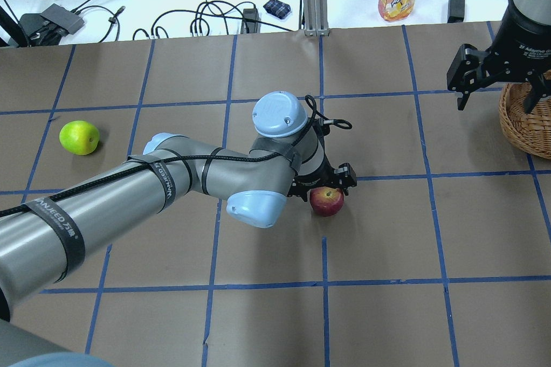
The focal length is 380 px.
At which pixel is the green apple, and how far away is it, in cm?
(80, 137), 89.5 cm
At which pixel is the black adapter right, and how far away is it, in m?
(456, 2), 1.167 m
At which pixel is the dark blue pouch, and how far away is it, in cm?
(280, 9), 120.4 cm
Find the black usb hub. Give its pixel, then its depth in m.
(48, 27), 1.228 m
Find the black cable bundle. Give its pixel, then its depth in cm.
(246, 12), 120.9 cm
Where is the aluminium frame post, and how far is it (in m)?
(315, 4), 0.972 m
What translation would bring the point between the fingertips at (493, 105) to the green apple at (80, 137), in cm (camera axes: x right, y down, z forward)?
-81.6, 0.1, 34.8
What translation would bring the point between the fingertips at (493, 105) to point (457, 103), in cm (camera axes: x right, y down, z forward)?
-5.4, -0.3, -0.5
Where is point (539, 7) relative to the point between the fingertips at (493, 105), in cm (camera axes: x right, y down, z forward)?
-4.0, -5.7, -18.2
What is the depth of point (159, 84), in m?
1.033
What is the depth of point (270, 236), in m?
0.834
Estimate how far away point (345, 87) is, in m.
0.991
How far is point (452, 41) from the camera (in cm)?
103.6
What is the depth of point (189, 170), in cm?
52.5
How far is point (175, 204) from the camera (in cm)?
87.7
